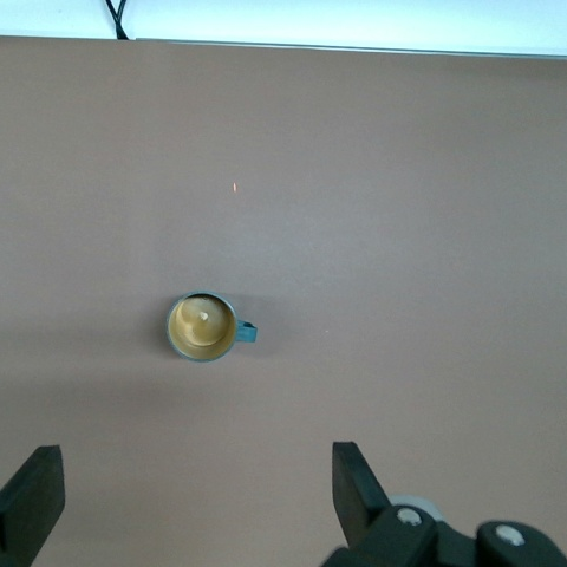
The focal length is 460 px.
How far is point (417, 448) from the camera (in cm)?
62.7
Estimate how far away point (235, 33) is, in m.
0.614
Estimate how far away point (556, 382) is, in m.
0.632
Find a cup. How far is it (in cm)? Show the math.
Location: (203, 325)
Edges: (169, 341), (234, 311)
Span in pixels = sqrt((234 - 169)**2 + (341 - 311)**2) = 72 px
Physical span ~ 9.3 cm
Distance = focal length * physical span / span in pixels = 460 * 9.3 / 72 = 59.4 cm
